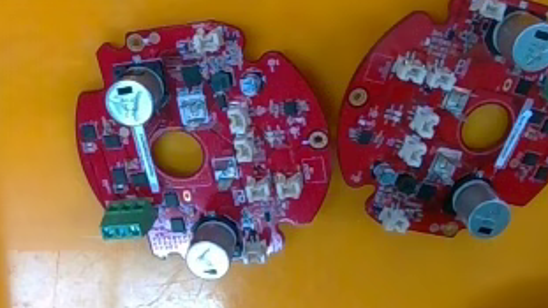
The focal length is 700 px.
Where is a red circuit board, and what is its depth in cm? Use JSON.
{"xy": [281, 127], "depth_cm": 23.7}
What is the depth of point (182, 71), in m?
0.234
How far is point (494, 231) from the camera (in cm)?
24.2
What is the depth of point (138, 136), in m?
0.247
